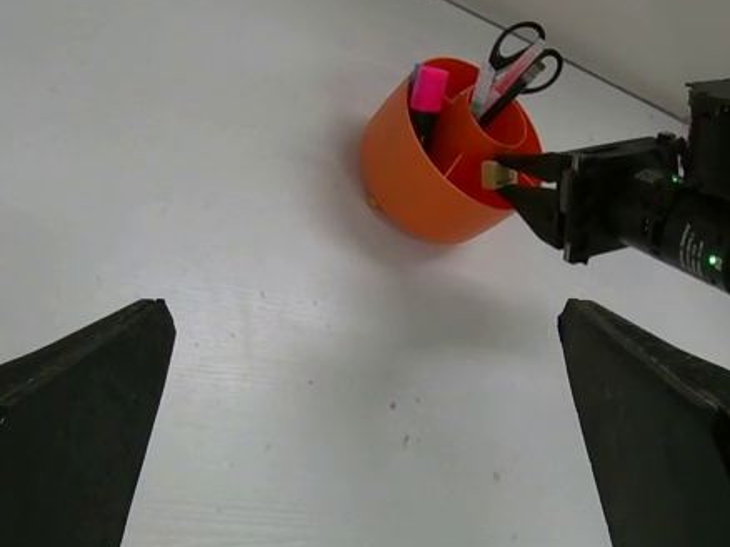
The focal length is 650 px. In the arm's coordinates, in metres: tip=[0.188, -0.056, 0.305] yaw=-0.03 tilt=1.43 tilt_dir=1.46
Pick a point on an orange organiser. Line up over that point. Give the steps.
Orange organiser: pixel (432, 194)
Where the gripper would land: (111, 494)
Error right in the picture: about 0.182 m
Error up in the picture: about 0.226 m
Picture right, in the arm's axes = (cos(yaw), sin(yaw)) = (cos(-0.03), sin(-0.03)) = (1.000, -0.030)
Picture up, in the arm's axes = (-sin(yaw), cos(yaw)) = (0.030, 1.000)
Move = error right * picture right + error up * picture up = 0.182 * (1.000, -0.030) + 0.226 * (0.030, 1.000) = (0.189, 0.221) m
New position = tip + move = (0.188, -0.056) + (0.189, 0.221) = (0.377, 0.165) m
Length of the move = sqrt(0.189^2 + 0.221^2) = 0.291 m
Already lined up (within 0.02 m)? 0.291 >= 0.02, so no
